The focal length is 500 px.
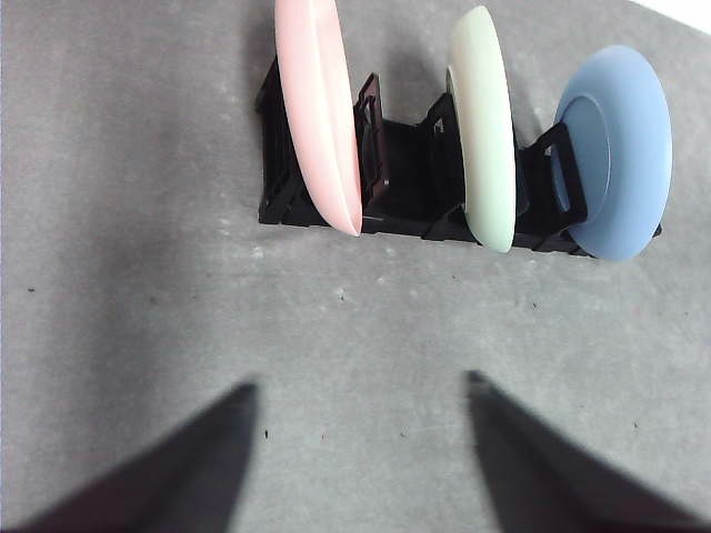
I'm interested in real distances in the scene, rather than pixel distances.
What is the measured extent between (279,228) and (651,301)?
1.492 feet

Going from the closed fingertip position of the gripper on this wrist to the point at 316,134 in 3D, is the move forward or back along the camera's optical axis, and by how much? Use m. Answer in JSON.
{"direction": "forward", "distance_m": 0.160}

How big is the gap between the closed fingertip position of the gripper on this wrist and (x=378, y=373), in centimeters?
29.5

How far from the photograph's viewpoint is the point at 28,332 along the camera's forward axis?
0.32 metres

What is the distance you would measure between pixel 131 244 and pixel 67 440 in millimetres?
133

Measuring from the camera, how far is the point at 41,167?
0.35 m

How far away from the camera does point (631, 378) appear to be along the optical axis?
0.54 m

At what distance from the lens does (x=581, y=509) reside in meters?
0.07

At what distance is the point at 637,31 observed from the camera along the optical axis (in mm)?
806

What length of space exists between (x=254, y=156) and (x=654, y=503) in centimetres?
40.2

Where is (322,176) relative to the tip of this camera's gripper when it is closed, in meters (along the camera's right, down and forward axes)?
(-0.025, -0.084, 0.175)

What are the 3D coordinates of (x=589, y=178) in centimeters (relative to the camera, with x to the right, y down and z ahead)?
(20.6, -8.2, 46.4)

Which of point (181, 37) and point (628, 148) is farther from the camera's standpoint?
point (181, 37)

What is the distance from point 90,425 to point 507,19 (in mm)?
647

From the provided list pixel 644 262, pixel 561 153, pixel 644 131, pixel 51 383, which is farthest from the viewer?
pixel 644 262

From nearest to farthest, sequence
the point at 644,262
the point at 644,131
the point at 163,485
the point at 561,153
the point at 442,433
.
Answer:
the point at 163,485
the point at 644,131
the point at 442,433
the point at 561,153
the point at 644,262

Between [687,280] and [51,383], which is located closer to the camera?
[51,383]

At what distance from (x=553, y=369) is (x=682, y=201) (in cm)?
37.7

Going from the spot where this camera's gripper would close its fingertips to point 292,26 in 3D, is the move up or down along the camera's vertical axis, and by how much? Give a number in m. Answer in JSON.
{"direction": "up", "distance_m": 0.161}

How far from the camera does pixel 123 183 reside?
1.219 feet

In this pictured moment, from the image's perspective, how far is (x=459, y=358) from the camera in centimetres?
45.2

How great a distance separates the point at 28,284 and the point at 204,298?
10.9 centimetres

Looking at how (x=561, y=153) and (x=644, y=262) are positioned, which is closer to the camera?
(x=561, y=153)

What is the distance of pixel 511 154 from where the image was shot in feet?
1.11

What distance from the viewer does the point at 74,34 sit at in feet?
1.28

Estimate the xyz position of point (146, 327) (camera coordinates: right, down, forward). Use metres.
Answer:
(-0.149, 0.041, 0.347)

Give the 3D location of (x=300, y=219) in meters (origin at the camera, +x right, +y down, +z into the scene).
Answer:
(-0.052, -0.040, 0.415)
